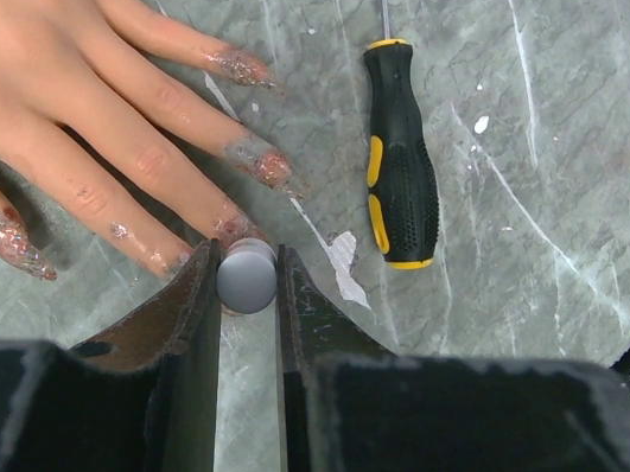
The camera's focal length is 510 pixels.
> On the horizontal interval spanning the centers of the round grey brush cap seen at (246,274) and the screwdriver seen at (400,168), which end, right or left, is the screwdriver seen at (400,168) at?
right
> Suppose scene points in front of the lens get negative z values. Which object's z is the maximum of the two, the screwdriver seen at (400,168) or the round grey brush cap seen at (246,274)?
the round grey brush cap
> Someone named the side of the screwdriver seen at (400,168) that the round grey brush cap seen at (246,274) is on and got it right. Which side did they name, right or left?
left
